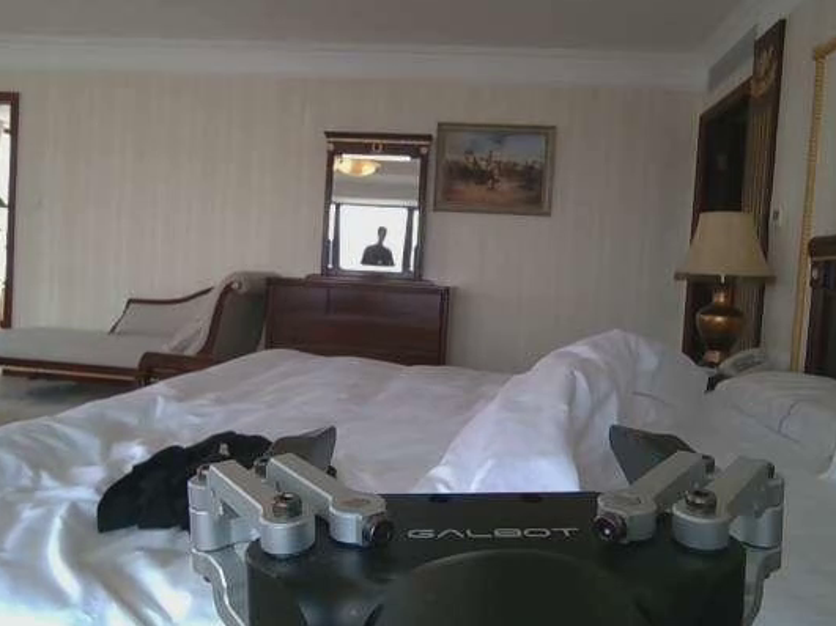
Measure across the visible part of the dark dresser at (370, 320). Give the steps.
Actual size: about 111.6 cm
Edges: (266, 314), (445, 325)
Apparent size = sqrt((445 - 266)^2 + (325 - 314)^2) = 179 px
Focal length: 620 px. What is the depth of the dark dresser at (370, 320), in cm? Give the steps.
Depth = focal length * actual size / apparent size = 620 * 111.6 / 179 = 386.5 cm
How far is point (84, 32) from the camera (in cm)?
420.5
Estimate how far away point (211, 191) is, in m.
4.338
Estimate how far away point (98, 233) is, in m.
4.415
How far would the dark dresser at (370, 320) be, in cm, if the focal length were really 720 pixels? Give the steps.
Depth = focal length * actual size / apparent size = 720 * 111.6 / 179 = 448.9 cm
